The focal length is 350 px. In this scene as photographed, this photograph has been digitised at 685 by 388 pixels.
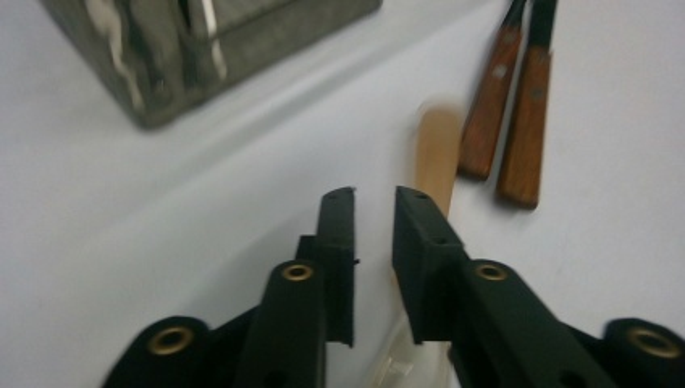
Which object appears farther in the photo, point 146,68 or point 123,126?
point 123,126

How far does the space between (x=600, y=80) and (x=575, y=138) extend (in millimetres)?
47

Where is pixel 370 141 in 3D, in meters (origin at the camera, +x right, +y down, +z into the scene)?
(0.013, -0.024, 0.163)

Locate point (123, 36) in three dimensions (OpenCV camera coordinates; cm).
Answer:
(-7.3, -5.3, 11.7)

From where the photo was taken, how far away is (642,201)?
6.19 inches

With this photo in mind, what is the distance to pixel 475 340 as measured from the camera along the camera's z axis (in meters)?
0.064

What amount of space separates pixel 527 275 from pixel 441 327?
0.264ft

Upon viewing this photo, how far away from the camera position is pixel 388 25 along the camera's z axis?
0.198m

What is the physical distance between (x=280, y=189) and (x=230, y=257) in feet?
0.113

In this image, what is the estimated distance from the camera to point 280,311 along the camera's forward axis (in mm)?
61

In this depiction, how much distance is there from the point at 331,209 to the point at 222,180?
74mm

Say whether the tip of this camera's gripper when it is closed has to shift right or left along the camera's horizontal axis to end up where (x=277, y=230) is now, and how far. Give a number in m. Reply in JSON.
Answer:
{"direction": "left", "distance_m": 0.036}

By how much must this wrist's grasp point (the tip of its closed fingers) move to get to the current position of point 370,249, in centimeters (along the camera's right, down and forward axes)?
(0.2, 1.5, 2.6)

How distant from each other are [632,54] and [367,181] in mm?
178

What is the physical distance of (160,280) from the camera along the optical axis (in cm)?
13.0

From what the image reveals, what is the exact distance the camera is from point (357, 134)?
0.538 ft

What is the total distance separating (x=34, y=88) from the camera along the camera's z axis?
0.165 metres

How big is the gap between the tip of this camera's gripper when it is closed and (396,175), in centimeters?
4.7

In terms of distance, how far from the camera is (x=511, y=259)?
0.142 m

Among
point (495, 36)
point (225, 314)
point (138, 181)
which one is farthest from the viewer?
point (495, 36)

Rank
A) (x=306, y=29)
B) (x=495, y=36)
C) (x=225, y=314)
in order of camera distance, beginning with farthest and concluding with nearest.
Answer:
(x=495, y=36), (x=306, y=29), (x=225, y=314)

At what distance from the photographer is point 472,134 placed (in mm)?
156

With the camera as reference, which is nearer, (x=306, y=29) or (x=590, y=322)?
(x=590, y=322)

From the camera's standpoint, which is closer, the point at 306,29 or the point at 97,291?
the point at 97,291

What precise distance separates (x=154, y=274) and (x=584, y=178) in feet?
0.618

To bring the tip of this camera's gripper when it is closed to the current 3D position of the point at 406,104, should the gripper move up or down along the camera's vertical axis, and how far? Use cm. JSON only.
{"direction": "up", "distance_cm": 5.2}

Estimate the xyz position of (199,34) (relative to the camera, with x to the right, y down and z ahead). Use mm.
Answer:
(-55, -61, 134)
